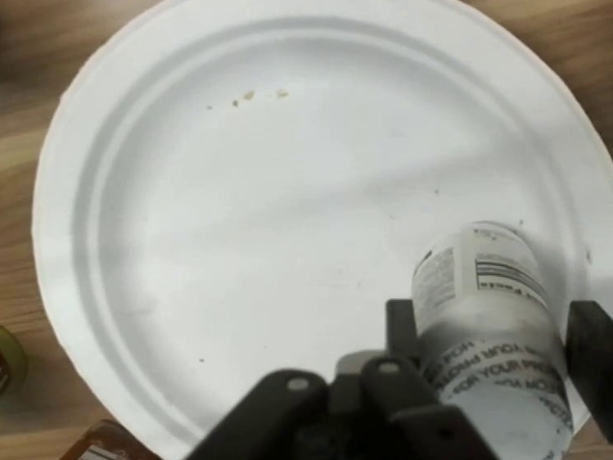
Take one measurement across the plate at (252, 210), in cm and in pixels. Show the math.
Physical span ≈ 21.4 cm
Opposite edges: (36, 268), (580, 106)
Span in pixels = √((580 − 36)² + (268 − 106)²) = 568 px
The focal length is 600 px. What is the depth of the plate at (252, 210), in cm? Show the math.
Depth = focal length × physical span ÷ span in pixels = 600 × 21.4 ÷ 568 = 22.6 cm
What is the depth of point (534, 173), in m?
0.200
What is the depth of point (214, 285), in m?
0.247
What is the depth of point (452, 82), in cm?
19.7
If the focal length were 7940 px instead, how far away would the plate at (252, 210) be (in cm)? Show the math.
Depth = focal length × physical span ÷ span in pixels = 7940 × 21.4 ÷ 568 = 299.1 cm
